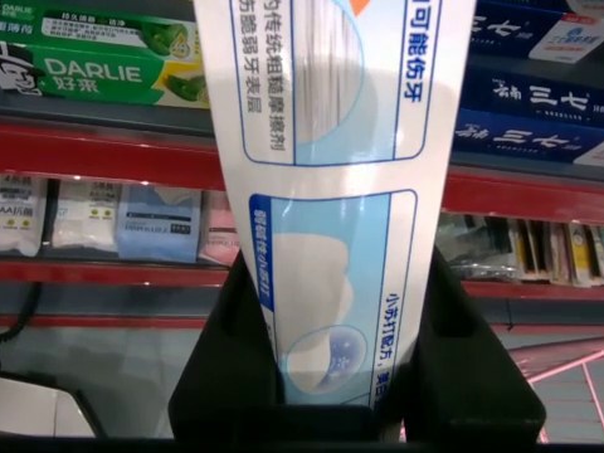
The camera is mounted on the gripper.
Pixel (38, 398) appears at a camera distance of 0.82 meters.
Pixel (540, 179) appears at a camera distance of 0.35 meters.
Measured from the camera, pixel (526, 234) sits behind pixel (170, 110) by 0.57 meters.
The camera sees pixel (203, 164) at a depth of 0.30 meters.
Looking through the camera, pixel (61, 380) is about 0.99 meters away.
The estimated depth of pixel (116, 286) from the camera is 1.00 meters.
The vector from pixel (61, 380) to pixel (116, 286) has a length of 0.26 meters.
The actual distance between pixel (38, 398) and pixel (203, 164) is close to 0.80 meters.
